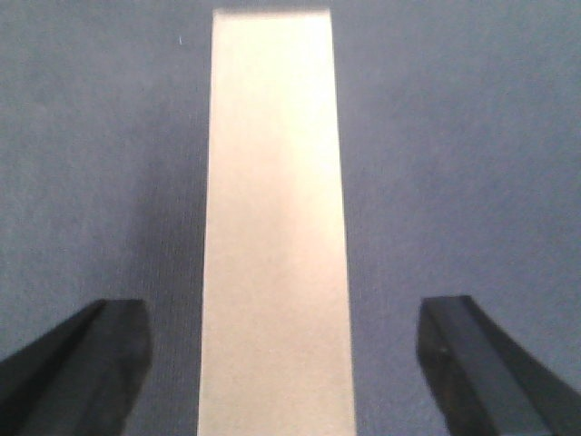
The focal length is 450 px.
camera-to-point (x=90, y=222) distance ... 324 millimetres
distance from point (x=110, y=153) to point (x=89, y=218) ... 52 millimetres
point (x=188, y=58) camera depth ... 371 millimetres
